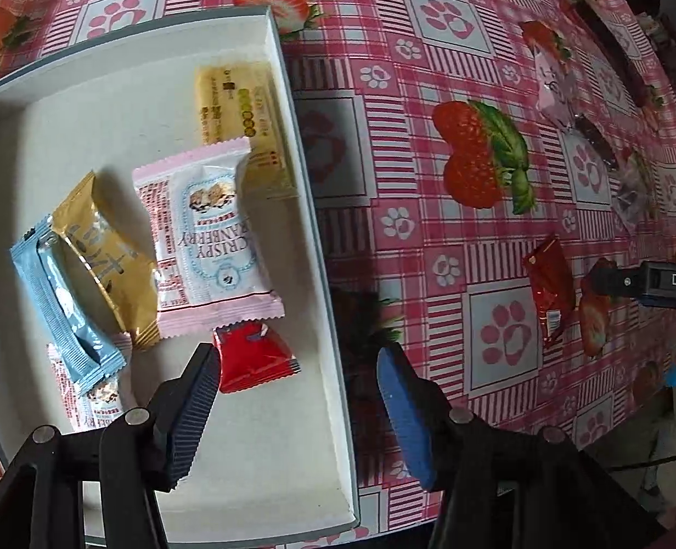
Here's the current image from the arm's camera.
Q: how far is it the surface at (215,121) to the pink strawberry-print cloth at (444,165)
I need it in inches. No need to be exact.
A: Around 5 in, point to point.
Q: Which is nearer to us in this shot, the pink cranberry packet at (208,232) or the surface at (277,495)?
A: The pink cranberry packet at (208,232) is closest.
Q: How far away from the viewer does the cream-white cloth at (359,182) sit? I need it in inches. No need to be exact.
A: I don't see the cream-white cloth anywhere in the frame.
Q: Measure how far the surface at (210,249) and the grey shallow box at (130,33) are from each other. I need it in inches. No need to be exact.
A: 5 in
